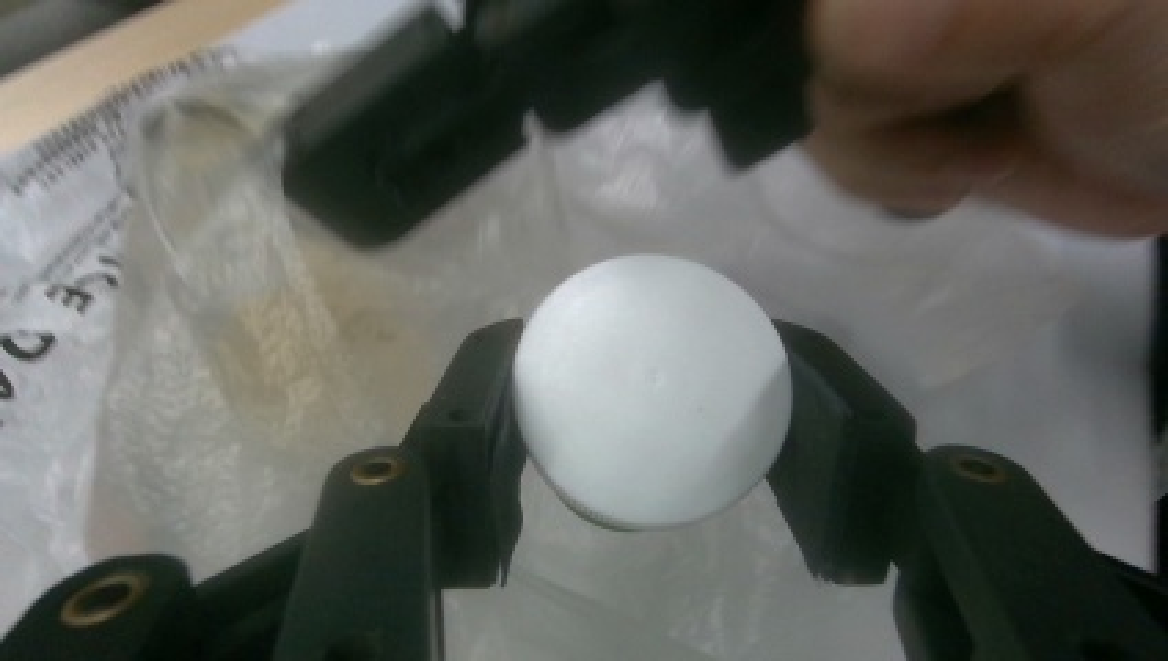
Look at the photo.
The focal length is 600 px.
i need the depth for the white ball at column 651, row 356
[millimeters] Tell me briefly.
The white ball at column 651, row 356 is at a depth of 84 millimeters.

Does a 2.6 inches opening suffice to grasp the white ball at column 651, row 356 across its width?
yes

